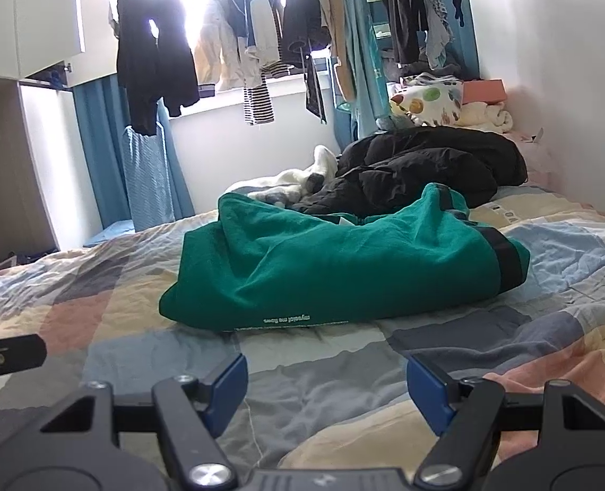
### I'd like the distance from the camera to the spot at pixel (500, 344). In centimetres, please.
41cm

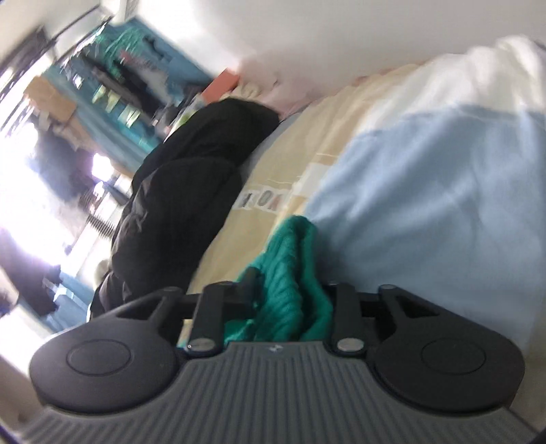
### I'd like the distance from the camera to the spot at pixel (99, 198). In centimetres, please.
140cm

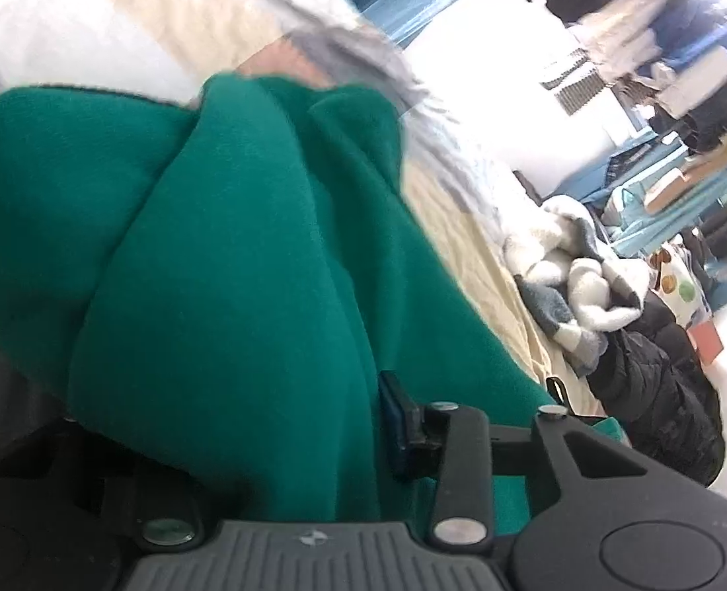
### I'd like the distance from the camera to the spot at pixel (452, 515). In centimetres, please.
7cm

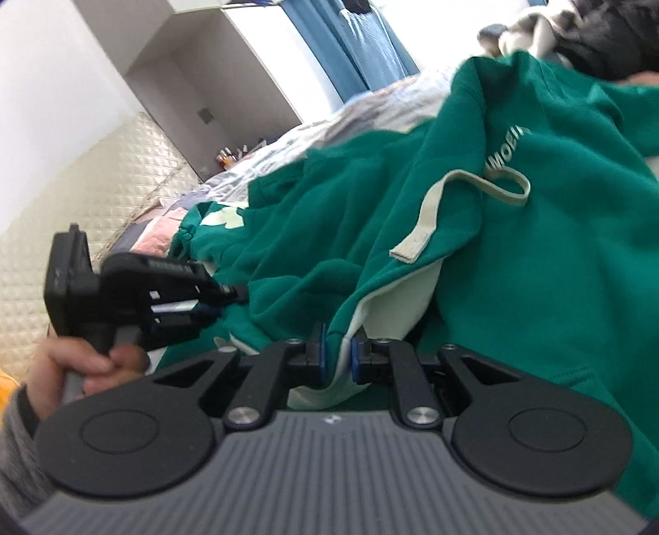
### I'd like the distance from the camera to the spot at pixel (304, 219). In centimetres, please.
32cm

